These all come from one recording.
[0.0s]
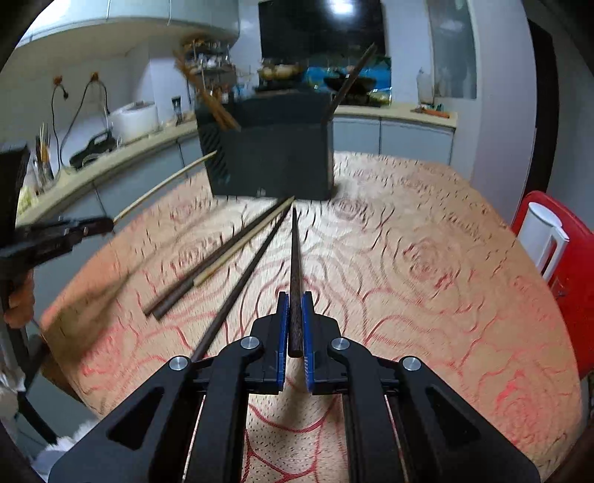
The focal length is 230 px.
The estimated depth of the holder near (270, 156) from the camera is 313 mm.
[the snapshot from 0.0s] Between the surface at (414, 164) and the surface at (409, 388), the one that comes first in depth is the surface at (409, 388).
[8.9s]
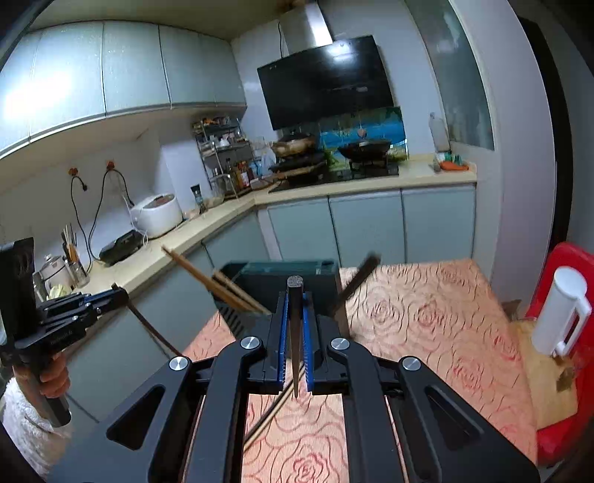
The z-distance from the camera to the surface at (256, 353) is 69 mm.
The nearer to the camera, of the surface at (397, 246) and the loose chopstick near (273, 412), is the loose chopstick near (273, 412).
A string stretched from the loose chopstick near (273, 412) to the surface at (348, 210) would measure 984 mm.
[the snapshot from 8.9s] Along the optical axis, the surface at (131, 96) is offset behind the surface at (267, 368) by 662 mm.
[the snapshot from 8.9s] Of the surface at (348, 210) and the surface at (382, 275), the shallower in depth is the surface at (382, 275).
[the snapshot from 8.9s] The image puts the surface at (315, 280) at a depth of 317 mm.
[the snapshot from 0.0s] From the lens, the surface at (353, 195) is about 350 mm away.
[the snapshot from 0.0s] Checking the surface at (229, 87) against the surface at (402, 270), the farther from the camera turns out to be the surface at (229, 87).
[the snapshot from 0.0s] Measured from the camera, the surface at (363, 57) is 181 mm away.
